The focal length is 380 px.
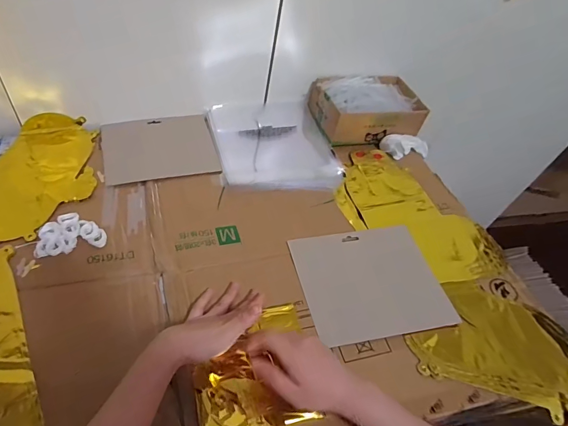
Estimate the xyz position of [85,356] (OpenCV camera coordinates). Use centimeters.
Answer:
(-23.1, 16.8, 40.9)

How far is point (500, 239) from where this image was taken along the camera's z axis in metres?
2.02

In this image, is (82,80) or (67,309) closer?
(67,309)

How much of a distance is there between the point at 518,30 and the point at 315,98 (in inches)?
25.97

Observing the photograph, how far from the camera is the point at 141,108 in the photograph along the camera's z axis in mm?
691

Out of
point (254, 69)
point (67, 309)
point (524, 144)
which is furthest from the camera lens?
point (524, 144)

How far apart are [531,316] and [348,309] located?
26.1 cm

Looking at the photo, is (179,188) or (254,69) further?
(254,69)

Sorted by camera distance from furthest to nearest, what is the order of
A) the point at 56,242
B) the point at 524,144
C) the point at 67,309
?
1. the point at 524,144
2. the point at 56,242
3. the point at 67,309

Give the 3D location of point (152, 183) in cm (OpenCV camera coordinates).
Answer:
(-21.9, -4.9, 60.1)

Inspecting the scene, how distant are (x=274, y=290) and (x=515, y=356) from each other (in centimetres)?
32.2

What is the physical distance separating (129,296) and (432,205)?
0.51 metres

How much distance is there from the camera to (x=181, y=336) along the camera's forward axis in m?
0.39

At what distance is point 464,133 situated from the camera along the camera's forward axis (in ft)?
4.45

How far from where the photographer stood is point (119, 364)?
41.8 centimetres

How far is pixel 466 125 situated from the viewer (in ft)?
4.36

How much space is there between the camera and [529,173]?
1415 mm

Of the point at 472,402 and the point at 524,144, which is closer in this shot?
the point at 472,402

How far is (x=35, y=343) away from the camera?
0.41m

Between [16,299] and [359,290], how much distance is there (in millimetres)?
456

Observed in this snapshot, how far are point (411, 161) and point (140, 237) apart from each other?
0.52m

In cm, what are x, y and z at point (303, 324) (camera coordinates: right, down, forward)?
(2.3, 14.7, 50.7)

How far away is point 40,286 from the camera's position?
45.3 cm
